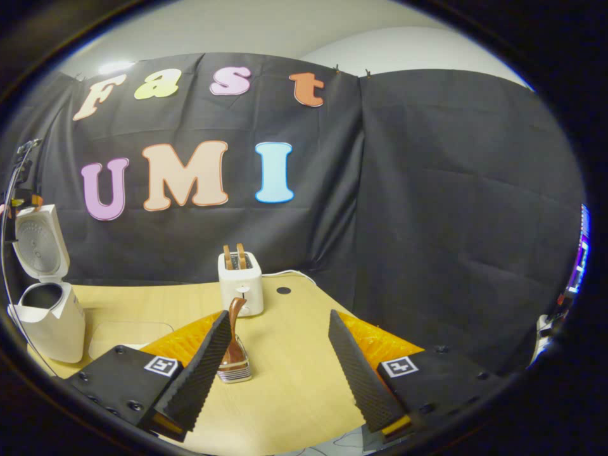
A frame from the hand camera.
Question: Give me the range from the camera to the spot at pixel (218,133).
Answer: 29 in

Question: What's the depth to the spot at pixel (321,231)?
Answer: 38 in

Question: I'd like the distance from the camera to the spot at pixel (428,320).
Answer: 28 in

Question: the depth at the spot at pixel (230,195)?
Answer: 32 in

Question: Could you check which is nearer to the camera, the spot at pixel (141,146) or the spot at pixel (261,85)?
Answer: the spot at pixel (141,146)

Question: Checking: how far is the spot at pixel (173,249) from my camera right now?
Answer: 29 in

